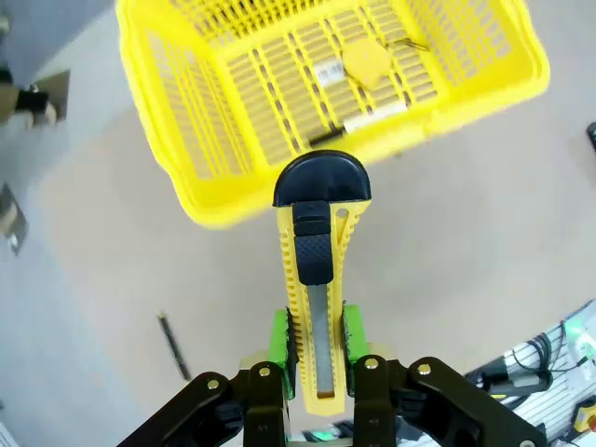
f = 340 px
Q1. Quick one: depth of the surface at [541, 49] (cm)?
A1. 21.0 cm.

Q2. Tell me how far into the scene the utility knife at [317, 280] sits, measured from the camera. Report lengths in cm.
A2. 12.5 cm.

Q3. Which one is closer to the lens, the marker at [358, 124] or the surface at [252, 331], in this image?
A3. The marker at [358, 124].

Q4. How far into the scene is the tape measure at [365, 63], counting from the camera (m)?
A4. 0.386 m.

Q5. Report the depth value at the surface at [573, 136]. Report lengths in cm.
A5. 38.3 cm.

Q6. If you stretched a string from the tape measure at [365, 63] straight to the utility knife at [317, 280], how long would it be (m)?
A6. 0.354 m.

